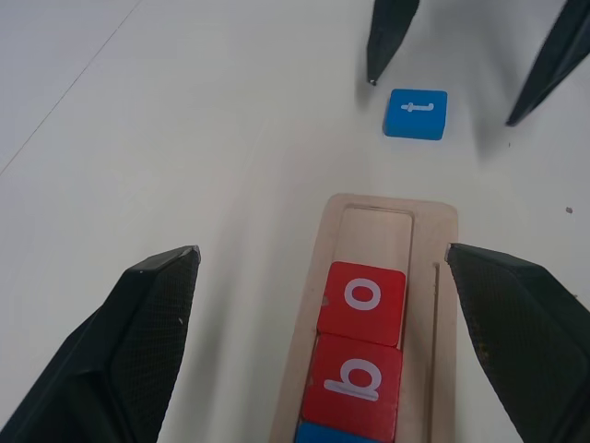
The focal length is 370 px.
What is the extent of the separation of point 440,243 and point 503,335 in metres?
0.091

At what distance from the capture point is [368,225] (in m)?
0.175

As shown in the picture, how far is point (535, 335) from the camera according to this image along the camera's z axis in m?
0.066

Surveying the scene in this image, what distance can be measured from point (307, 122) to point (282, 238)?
0.086 meters

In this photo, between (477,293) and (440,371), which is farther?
(440,371)

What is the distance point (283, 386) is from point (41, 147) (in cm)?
25.2

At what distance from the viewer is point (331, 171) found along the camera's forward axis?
205 mm

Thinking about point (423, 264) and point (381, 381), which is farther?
point (423, 264)

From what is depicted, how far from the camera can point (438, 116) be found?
191 mm

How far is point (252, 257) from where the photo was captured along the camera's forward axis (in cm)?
18.3

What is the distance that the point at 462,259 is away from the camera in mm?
96

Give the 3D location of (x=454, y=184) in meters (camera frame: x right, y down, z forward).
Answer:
(0.081, -0.020, 0.184)

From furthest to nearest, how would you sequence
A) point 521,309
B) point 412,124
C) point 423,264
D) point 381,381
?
point 412,124 → point 423,264 → point 381,381 → point 521,309

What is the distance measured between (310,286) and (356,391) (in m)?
0.054

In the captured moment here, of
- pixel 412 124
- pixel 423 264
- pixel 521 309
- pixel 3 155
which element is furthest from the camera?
pixel 3 155

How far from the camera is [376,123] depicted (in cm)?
22.0

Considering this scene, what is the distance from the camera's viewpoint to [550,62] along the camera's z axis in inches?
5.41

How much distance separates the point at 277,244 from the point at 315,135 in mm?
78

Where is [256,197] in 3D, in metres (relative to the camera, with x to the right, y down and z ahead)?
(-0.022, -0.014, 0.203)

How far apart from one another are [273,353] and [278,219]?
6.9 cm

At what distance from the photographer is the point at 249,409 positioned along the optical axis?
14.5 centimetres

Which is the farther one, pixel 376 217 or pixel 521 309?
pixel 376 217

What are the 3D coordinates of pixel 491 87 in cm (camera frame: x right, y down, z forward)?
(11.8, -8.2, 21.8)
